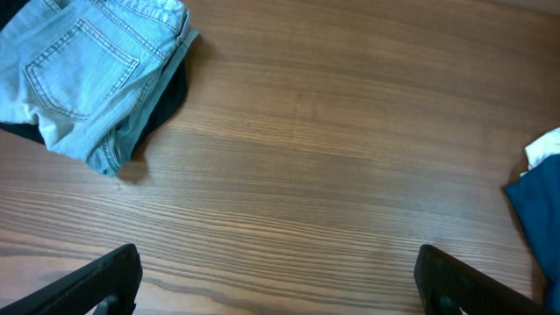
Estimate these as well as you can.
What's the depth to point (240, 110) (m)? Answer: 0.483 meters, roughly.
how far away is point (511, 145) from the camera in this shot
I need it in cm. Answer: It's roughly 54.5 centimeters from the lens.
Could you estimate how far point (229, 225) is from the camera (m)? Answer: I'd estimate 0.446 meters.
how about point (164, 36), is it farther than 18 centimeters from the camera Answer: yes
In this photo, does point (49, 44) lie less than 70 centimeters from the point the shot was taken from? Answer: yes
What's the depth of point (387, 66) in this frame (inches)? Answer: About 21.2 inches from the camera.
